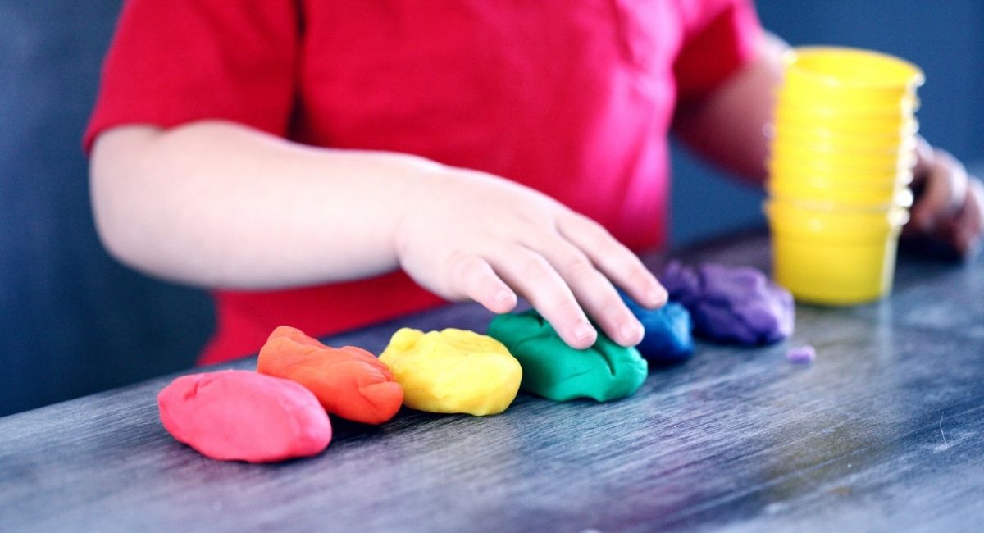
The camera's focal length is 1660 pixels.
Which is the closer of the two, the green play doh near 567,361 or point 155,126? green play doh near 567,361
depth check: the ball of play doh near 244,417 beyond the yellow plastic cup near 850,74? no
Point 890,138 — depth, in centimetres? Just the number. 75.9
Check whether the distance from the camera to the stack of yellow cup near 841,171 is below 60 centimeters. no
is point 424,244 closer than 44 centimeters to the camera no
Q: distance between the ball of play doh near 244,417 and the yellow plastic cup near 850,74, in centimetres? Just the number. 37.3
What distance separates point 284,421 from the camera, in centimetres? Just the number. 58.2
